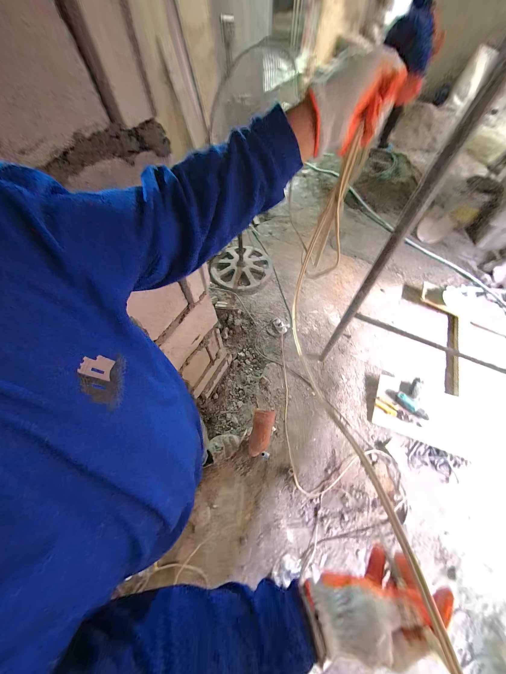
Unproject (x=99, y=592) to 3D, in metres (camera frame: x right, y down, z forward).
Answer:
(-0.143, 0.237, 0.203)

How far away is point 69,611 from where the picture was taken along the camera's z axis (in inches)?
6.72

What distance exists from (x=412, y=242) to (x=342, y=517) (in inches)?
78.78

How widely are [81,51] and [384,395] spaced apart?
1513 mm

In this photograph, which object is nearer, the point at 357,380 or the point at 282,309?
the point at 357,380

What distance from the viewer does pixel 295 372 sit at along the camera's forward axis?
1343 mm

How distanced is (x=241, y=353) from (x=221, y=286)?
0.57 m

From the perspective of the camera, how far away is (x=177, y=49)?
151.3 centimetres

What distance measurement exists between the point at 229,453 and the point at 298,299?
113.7 centimetres

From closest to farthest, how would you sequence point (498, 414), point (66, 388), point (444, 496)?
point (66, 388), point (444, 496), point (498, 414)

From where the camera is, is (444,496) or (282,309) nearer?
(444,496)

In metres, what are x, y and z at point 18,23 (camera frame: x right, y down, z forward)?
(-0.242, -0.324, 0.226)

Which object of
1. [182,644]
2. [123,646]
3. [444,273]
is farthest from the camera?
[444,273]

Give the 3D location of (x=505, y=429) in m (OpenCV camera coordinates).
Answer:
(1.296, 0.472, 1.120)

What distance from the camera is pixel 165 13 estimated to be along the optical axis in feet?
4.42

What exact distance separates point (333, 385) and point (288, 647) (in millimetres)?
1140

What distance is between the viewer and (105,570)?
0.686 ft

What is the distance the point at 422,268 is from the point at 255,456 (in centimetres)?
197.4

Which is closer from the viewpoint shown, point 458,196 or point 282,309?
point 282,309

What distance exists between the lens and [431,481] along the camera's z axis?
104.7cm

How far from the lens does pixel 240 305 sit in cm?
159.6

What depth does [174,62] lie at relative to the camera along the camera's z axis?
5.257ft

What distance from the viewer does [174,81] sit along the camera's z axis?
1772mm
